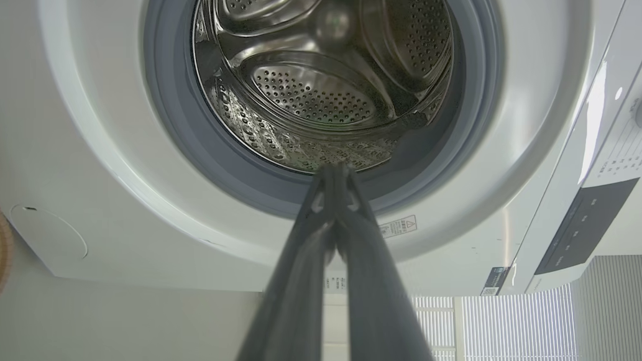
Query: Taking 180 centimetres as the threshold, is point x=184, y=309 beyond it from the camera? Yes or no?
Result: no
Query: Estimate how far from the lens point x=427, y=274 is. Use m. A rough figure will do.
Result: 0.42
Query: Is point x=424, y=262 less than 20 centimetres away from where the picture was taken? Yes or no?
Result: no
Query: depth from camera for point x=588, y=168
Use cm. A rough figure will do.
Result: 31
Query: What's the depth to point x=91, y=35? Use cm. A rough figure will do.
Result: 29
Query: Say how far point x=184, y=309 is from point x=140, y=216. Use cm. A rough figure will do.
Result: 68
